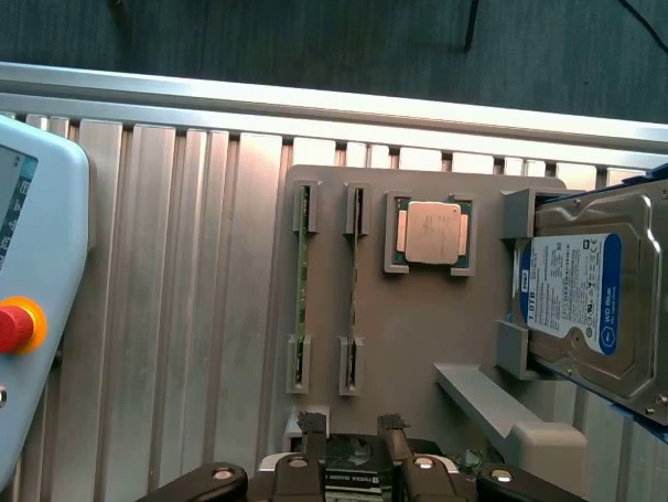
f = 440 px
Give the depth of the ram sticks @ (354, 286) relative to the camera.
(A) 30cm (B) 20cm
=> A
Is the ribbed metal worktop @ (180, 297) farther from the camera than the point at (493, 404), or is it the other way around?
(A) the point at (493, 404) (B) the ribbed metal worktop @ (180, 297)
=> B
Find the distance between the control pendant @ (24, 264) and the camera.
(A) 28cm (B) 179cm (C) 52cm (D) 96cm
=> A
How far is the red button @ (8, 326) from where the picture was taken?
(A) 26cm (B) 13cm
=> A
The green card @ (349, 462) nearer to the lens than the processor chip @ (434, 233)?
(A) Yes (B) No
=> A
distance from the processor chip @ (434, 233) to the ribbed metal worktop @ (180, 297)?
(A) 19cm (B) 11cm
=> A
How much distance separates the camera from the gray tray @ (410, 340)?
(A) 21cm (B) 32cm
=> B
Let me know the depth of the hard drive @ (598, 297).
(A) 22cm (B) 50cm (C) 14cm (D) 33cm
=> A
